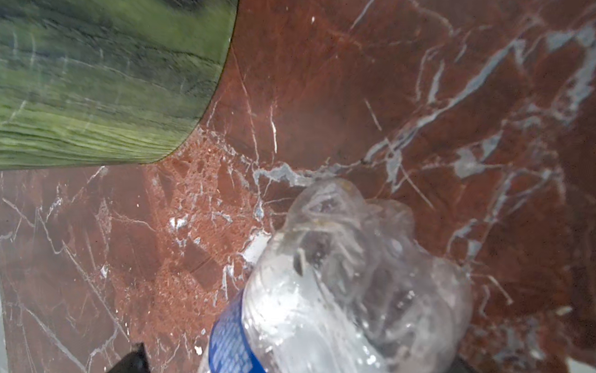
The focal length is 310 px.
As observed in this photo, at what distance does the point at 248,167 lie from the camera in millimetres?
154

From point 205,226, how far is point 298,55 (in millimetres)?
99

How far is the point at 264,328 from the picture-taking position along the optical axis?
0.089 metres

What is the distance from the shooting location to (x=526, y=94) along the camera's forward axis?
0.091m

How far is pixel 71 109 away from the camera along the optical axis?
0.121m

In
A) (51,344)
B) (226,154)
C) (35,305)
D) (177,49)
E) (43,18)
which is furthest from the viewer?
(35,305)

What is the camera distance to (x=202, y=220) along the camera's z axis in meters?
0.175

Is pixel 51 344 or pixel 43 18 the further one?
pixel 51 344

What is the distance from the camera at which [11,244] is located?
1.341ft

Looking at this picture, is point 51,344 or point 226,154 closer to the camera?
point 226,154

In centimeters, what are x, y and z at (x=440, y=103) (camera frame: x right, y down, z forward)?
(4.7, -2.5, 10.4)

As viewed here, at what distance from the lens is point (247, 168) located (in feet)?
0.506

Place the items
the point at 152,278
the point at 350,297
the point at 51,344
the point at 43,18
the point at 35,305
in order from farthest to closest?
the point at 35,305 → the point at 51,344 → the point at 152,278 → the point at 43,18 → the point at 350,297

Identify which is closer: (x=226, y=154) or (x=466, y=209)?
(x=466, y=209)

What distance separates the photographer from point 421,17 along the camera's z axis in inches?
4.20

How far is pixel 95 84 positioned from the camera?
120mm

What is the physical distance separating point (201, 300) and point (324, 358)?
12.0 centimetres

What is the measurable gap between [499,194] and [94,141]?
0.163 meters

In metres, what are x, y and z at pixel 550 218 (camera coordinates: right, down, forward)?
(0.070, 0.009, 0.089)

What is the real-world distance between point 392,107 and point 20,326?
1.742ft

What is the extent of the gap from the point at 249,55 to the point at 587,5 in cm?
12.0

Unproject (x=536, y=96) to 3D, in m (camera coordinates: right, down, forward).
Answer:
(0.067, -0.023, 0.090)

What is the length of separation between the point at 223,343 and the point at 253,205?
0.202ft
